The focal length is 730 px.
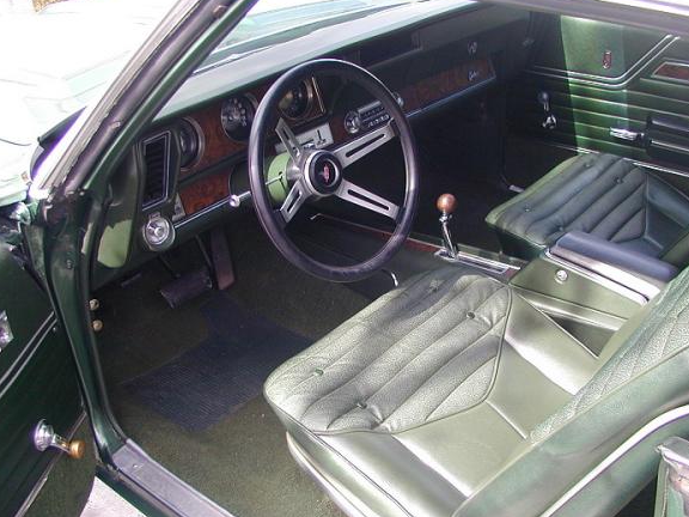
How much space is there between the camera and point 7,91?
6.27 ft

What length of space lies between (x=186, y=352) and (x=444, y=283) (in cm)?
104

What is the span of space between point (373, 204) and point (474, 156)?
4.68 ft

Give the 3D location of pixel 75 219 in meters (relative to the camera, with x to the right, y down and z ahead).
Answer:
(-0.57, -0.08, 1.55)

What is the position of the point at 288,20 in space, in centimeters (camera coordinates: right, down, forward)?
(-18, -78, 239)

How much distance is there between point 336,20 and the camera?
7.87 feet

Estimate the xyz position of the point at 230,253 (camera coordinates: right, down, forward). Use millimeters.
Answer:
(-434, -21, 2767)

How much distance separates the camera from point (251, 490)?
200 centimetres

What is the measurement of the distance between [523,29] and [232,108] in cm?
149

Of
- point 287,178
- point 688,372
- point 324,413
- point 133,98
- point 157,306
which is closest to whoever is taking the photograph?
point 688,372

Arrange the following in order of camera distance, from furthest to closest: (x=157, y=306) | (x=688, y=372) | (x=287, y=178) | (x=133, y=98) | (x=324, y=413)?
1. (x=157, y=306)
2. (x=287, y=178)
3. (x=324, y=413)
4. (x=133, y=98)
5. (x=688, y=372)

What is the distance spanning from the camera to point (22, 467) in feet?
4.86

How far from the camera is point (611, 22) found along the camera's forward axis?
831 millimetres

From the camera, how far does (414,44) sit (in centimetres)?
251

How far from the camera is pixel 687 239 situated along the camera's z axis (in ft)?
6.27

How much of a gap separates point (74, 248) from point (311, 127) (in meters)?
0.83

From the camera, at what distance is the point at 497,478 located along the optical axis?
1100mm

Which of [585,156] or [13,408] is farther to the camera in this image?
[585,156]

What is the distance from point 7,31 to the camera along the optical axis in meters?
2.24

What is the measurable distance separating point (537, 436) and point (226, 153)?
50.8 inches

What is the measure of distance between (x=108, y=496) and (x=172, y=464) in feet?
1.02

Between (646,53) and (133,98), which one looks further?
(646,53)

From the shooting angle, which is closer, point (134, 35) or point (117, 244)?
point (117, 244)
